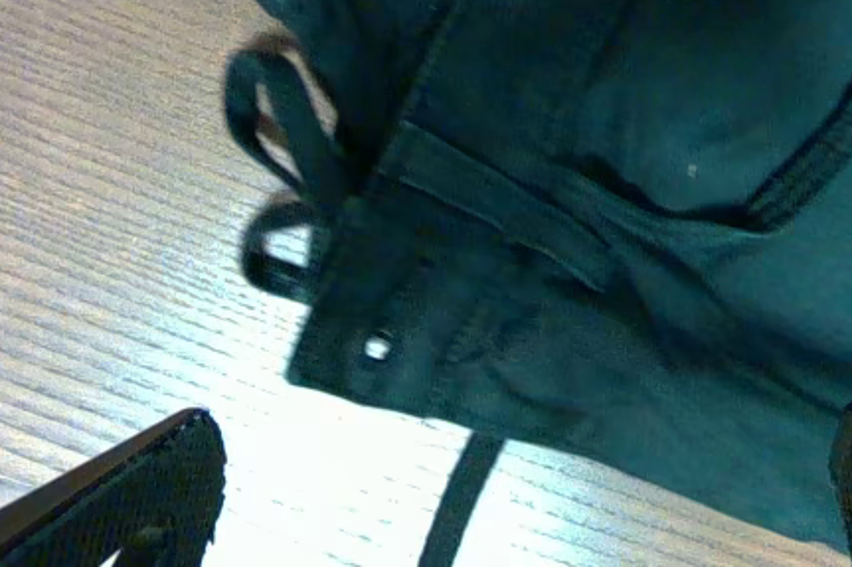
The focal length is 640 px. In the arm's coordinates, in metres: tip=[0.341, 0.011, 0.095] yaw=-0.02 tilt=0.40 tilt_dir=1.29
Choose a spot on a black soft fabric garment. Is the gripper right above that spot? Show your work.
Black soft fabric garment: at (736, 85)
Where the gripper would land: (475, 300)
Offset right in the image ≈ 0.081 m
Offset up in the image ≈ 0.067 m
Image right, in the arm's axes = (cos(yaw), sin(yaw)) = (cos(-0.02), sin(-0.02)) = (1.000, -0.020)
Image up, in the arm's axes = (-sin(yaw), cos(yaw)) = (0.020, 1.000)
Move = offset right · image right + offset up · image up = 0.081 · (1.000, -0.020) + 0.067 · (0.020, 1.000) = (0.082, 0.065) m
New position = tip + move = (0.341, 0.011) + (0.082, 0.065) = (0.423, 0.076) m
Distance to move = √(0.082² + 0.065²) = 0.105 m
Lined up (within 0.02 m)? 0.105 ≥ 0.02, so no
